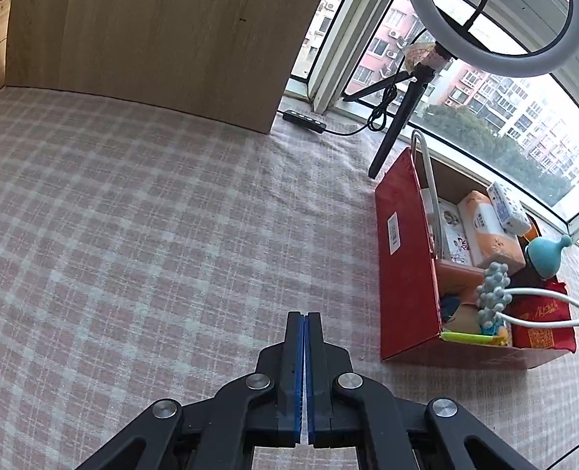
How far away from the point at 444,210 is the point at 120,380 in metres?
0.44

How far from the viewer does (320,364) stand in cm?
8.6

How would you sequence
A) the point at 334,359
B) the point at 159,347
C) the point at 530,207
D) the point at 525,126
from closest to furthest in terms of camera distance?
the point at 334,359 < the point at 159,347 < the point at 525,126 < the point at 530,207

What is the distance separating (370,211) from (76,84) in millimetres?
505

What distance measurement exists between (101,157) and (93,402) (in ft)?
0.90

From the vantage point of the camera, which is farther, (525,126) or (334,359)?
(525,126)

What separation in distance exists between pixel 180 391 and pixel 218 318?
7.5 cm

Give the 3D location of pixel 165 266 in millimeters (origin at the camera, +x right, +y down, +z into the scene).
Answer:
(-118, 29, 267)

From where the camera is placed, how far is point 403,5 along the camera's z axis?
1.170 feet

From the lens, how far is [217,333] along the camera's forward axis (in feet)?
0.81

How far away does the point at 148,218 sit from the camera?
0.948 feet

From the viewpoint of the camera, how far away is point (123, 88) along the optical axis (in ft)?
1.20

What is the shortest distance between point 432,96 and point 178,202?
50.1 centimetres

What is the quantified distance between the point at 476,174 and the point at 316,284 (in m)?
0.52

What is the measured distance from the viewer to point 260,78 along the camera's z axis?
1.189 ft

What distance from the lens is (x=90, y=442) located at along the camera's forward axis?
15.7 cm

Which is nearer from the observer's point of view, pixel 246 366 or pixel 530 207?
pixel 246 366

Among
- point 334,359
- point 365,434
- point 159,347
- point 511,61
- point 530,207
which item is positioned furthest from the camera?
point 530,207

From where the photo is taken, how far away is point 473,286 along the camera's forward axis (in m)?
0.28

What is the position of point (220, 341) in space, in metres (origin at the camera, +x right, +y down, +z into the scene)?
(-0.061, 0.092, 0.245)

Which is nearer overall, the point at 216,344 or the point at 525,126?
the point at 216,344

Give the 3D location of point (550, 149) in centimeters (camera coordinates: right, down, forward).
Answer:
(63.1, -21.5, 50.4)

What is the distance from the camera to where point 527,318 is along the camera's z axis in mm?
324
